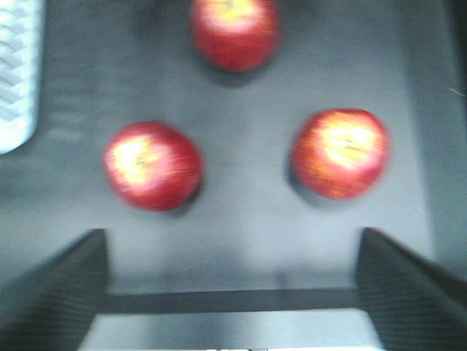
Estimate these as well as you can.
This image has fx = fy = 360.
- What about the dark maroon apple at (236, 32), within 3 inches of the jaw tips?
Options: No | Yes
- No
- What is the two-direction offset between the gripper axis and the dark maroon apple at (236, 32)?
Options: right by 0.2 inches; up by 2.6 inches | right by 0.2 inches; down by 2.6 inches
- right by 0.2 inches; up by 2.6 inches
